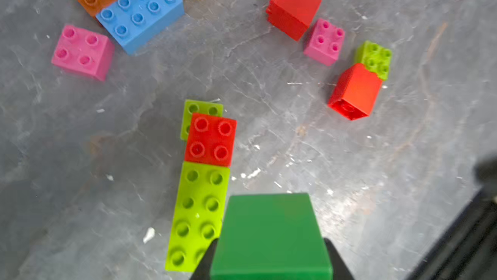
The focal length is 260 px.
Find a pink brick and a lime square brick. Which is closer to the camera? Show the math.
Pink brick: pixel (82, 52), depth ~ 20.1 cm
Lime square brick: pixel (376, 58), depth ~ 26.6 cm
Depths: 20.1 < 26.6
Closer: pink brick
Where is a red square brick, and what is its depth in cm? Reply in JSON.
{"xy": [210, 139], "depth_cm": 17.9}
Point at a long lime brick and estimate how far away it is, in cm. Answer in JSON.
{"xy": [197, 218], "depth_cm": 16.7}
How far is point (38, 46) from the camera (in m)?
0.211
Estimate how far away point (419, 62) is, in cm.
30.4
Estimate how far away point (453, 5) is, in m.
0.331
